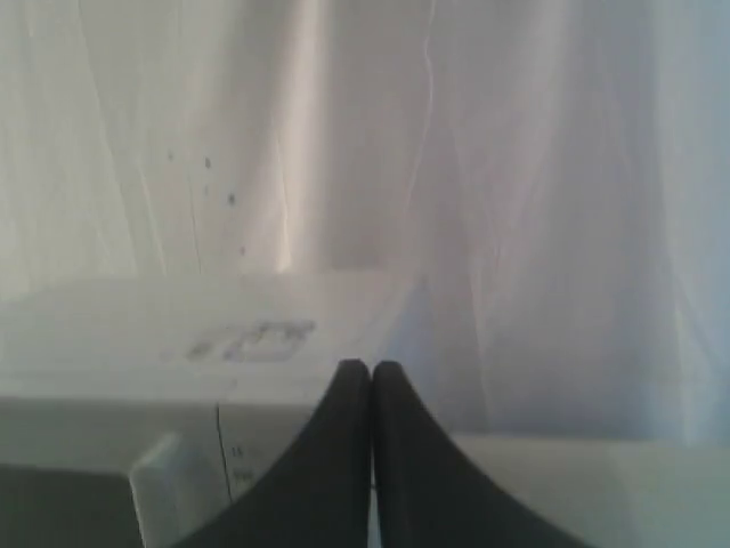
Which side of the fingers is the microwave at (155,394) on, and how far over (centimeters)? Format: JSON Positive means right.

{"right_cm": -12.2}

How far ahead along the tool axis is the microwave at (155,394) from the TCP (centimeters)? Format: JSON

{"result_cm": 18.9}

